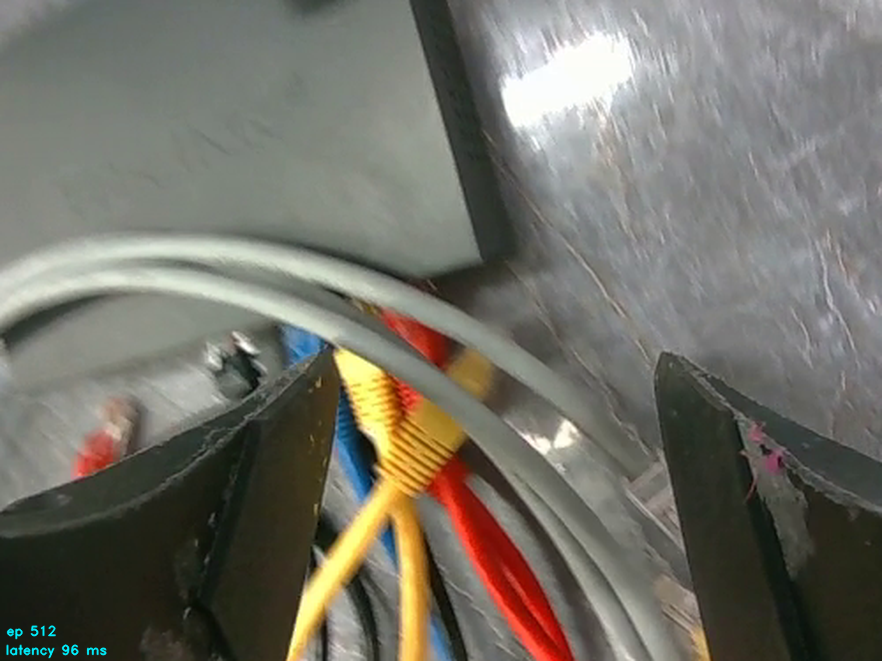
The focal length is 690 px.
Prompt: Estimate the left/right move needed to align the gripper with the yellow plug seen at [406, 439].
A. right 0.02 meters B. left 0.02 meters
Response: B.

